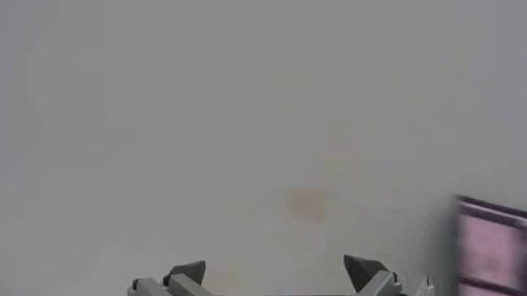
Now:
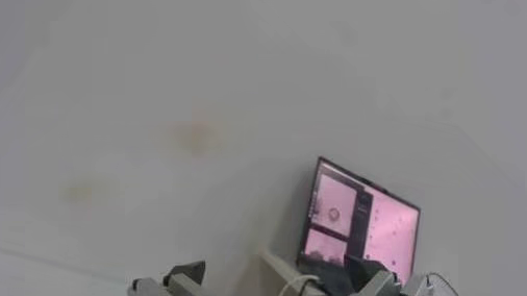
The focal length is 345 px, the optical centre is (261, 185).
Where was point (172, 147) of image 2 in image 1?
[287, 218]
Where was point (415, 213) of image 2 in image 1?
out of view
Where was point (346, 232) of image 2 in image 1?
[516, 285]
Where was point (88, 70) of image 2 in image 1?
[195, 159]
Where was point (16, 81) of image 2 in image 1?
[136, 185]
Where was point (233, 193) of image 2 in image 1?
[361, 255]
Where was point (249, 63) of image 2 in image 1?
[351, 111]
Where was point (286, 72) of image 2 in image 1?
[395, 110]
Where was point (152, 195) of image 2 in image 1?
[275, 272]
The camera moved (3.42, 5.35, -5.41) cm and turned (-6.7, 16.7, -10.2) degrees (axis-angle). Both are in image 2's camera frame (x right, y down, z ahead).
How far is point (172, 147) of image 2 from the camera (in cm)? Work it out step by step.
Same point in image 1: (287, 218)
Lens distortion: small
Corrected for the turn = (287, 218) rotated by (6.7, -16.7, 10.2) degrees = (183, 173)
Disparity in y = 173 - 147 = 26 px
Pixels from centre = 173 - 185 = -12 px
Depth = (focal length * move down - pixels from centre * move ahead) / disparity = (345 * 5.35 - (-12) * (-5.41)) / 26 = (1845.75 - 64.92) / 26 = 1780.83 / 26 = 68.5 cm
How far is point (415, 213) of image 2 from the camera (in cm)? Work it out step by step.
Same point in image 1: out of view, so can't triangulate
Depth by eye: about 92.4 cm
